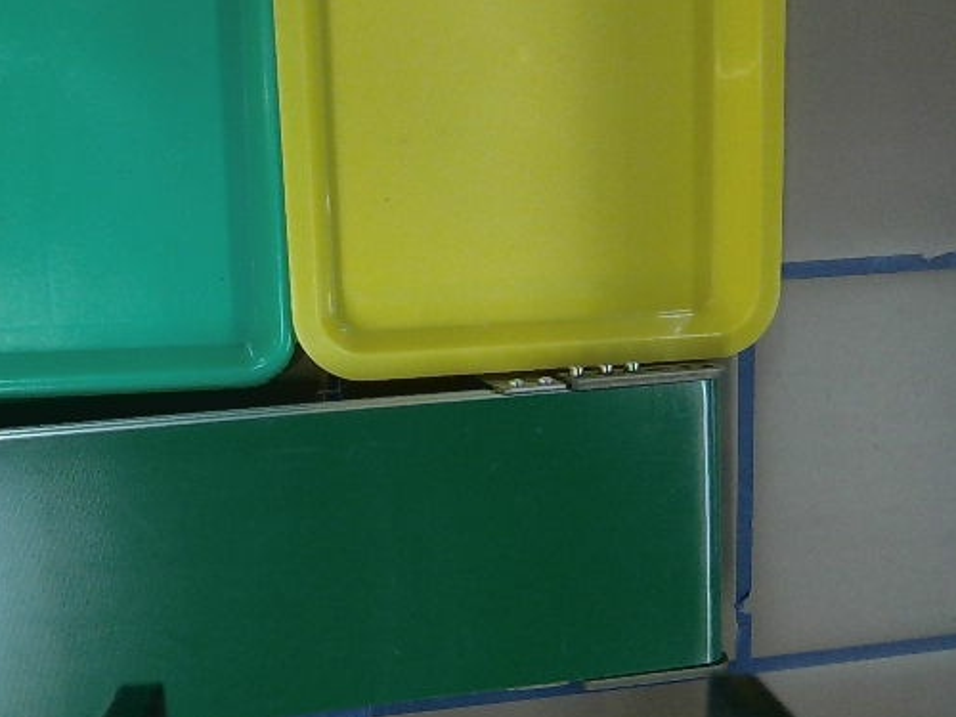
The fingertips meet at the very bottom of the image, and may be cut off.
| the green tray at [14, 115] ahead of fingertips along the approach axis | 30.6 centimeters |
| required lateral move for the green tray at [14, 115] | left |
